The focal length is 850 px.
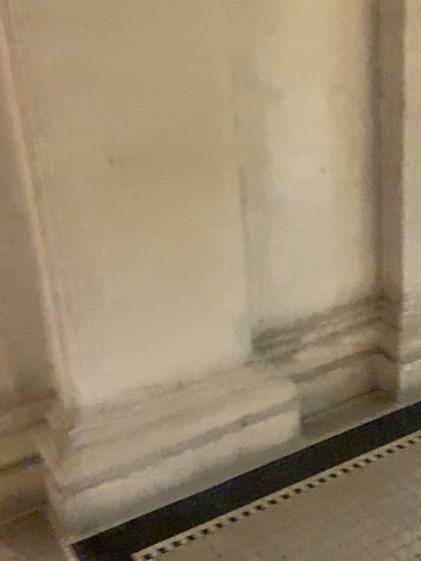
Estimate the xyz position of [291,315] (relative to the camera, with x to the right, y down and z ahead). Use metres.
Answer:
(0.25, 0.11, 2.61)

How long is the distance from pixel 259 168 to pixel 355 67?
407 millimetres

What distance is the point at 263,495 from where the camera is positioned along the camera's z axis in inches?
91.8

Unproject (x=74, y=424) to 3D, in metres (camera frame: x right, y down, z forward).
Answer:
(-0.35, 0.37, 2.23)

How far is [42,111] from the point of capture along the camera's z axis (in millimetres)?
1941

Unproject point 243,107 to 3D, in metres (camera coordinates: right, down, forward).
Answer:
(0.09, -0.47, 2.30)

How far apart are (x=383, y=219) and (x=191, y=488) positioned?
0.99 m

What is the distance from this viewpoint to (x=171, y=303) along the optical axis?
7.49 ft

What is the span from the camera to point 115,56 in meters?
1.97

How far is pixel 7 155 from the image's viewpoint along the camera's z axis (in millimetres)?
2003

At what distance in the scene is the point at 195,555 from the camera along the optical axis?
84.4 inches

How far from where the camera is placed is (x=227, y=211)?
2.30 m

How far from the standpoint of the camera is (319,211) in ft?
8.32

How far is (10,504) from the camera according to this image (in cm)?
233
